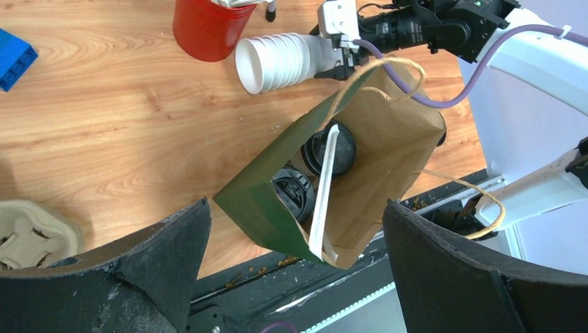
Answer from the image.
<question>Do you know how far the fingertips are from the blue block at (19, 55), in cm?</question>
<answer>Approximately 44.5 cm.</answer>
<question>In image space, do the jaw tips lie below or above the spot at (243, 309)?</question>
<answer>Above.</answer>
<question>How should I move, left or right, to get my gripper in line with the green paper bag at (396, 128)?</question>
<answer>Right.</answer>
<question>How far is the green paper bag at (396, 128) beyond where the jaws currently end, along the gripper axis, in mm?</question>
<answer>Approximately 221 mm.</answer>
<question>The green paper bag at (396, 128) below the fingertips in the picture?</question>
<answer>No.</answer>
